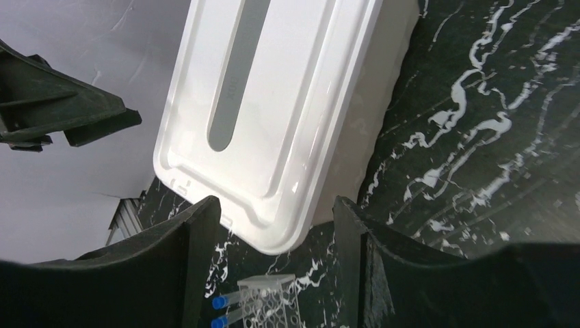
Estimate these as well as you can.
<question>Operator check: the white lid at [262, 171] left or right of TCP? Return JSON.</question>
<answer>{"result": "left"}</answer>
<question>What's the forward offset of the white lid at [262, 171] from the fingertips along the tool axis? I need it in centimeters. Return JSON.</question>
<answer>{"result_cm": 6.5}</answer>
